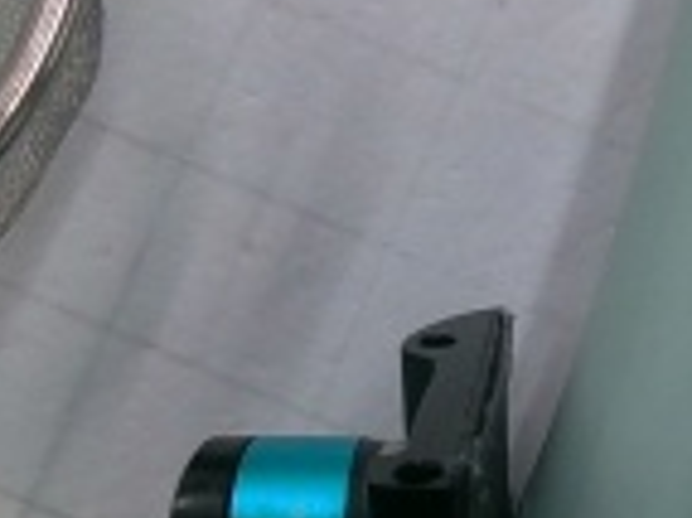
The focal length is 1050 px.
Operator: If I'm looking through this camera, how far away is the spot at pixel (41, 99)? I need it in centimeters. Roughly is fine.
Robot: 10 cm.
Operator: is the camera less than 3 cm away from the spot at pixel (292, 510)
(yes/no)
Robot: No.
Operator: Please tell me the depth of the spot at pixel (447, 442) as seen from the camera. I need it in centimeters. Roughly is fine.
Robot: 7 cm.
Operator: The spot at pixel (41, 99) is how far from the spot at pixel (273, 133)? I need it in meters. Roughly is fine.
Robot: 0.03 m.
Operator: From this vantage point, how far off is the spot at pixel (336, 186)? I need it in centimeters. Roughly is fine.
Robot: 12 cm.
